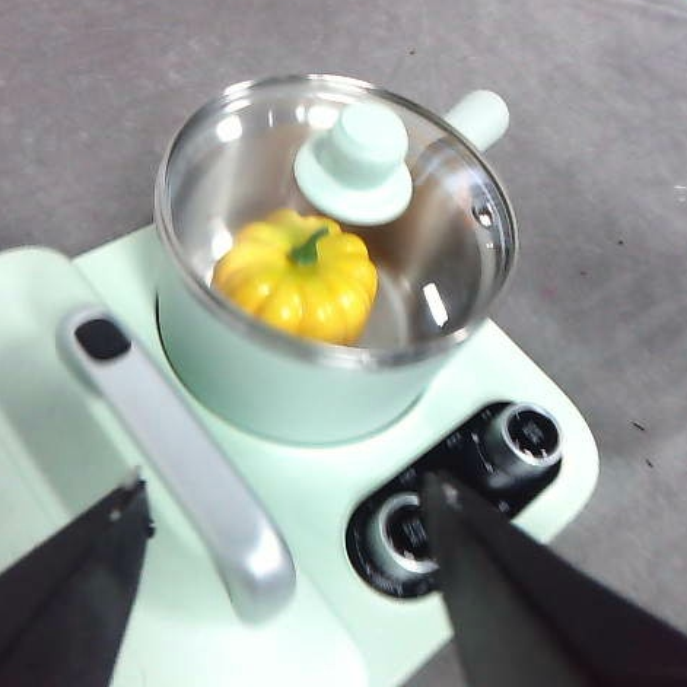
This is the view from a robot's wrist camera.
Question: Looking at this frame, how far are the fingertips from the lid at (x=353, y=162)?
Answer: It's 16.1 centimetres.

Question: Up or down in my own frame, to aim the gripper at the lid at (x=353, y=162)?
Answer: It's up in the gripper's frame.

